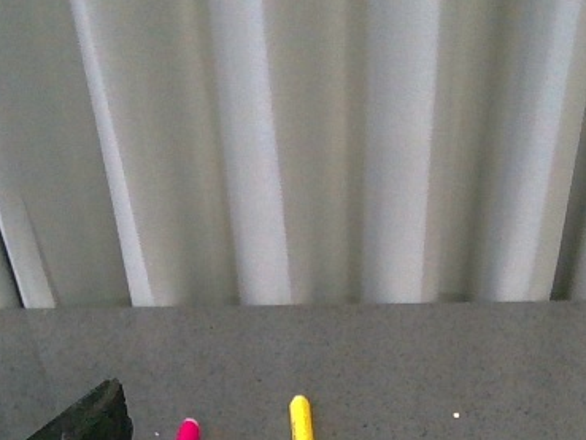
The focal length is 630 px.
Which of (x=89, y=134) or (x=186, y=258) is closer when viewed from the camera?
(x=89, y=134)

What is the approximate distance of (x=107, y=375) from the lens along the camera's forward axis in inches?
22.46

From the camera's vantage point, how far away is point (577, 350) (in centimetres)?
56.4

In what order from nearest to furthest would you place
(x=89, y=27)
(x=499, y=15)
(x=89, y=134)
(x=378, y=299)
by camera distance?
(x=89, y=27)
(x=499, y=15)
(x=89, y=134)
(x=378, y=299)

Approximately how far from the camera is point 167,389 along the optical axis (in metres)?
0.548

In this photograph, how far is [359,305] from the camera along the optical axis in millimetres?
657

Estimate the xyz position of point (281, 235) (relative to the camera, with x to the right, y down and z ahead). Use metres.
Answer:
(-0.010, 0.016, 0.629)

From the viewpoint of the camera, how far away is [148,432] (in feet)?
1.640

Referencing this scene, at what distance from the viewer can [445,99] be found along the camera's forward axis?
543mm

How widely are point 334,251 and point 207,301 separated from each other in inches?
6.28

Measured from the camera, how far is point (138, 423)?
51.1 cm

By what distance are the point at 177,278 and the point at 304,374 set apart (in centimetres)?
20.1

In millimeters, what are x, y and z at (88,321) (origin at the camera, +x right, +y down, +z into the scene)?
(-209, 105, 652)

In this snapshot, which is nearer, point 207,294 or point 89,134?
point 89,134

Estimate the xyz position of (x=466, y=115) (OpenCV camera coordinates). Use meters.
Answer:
(0.169, -0.102, 0.615)

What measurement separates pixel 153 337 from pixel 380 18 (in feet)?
1.199

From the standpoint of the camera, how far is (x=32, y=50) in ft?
1.931

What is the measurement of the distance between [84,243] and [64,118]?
14.0 cm

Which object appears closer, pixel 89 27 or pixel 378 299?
pixel 89 27

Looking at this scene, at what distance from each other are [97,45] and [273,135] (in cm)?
16.3

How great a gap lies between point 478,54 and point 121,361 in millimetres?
439

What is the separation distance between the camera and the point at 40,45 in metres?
0.591

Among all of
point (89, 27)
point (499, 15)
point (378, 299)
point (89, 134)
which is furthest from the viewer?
point (378, 299)
